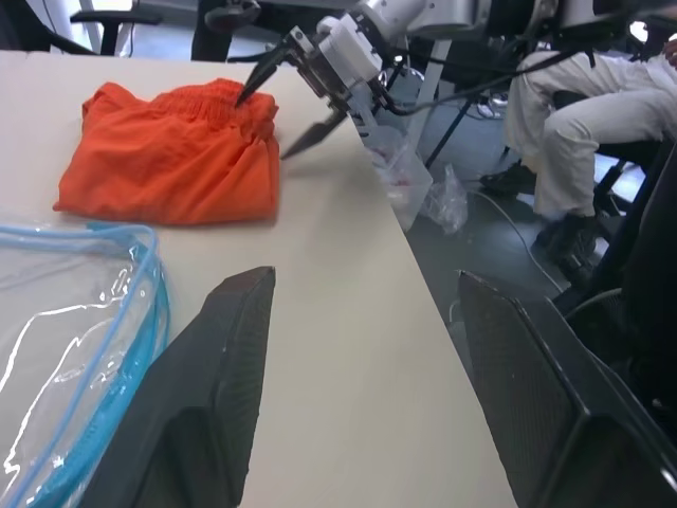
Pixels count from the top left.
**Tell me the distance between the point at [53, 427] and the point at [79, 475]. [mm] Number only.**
37

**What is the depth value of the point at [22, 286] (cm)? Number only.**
26.5

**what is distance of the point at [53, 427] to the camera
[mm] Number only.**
203

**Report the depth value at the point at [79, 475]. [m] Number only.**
0.182

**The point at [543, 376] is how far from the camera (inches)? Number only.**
2.6

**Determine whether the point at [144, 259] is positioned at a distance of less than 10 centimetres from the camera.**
Nope.

